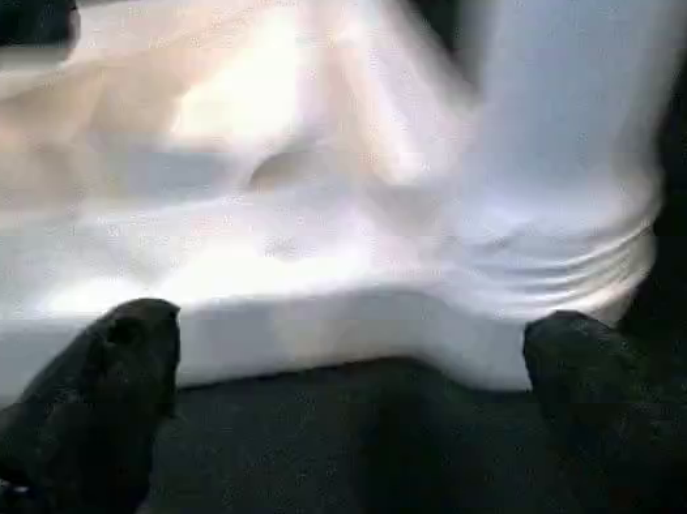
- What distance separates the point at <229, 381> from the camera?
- approx. 201 mm
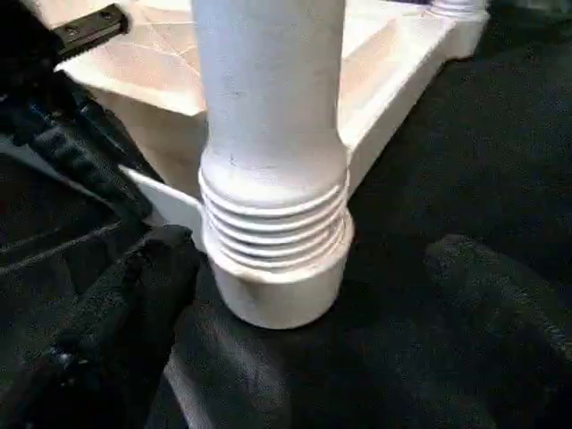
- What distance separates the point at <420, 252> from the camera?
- approx. 203 mm
